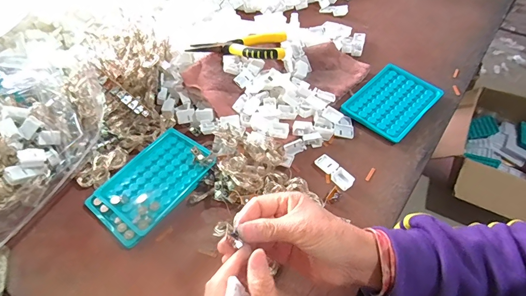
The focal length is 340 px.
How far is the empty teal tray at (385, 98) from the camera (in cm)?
50.1
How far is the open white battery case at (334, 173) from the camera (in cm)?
43.6
